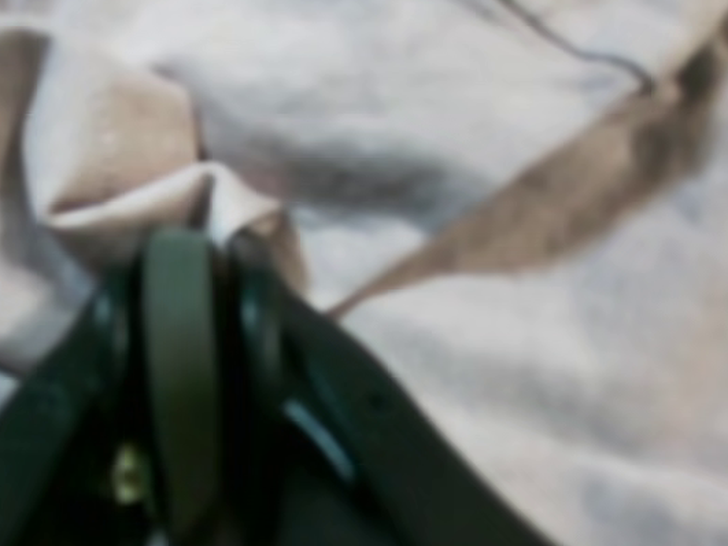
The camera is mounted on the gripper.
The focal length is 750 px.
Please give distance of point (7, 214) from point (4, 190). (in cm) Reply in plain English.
Straight line: 0.4 cm.
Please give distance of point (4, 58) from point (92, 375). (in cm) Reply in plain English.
Straight line: 6.7 cm.
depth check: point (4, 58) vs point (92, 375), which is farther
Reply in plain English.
Point (4, 58), it's more distant.
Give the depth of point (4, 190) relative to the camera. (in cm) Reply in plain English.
12.1 cm.
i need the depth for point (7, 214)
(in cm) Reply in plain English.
Its depth is about 12.0 cm.
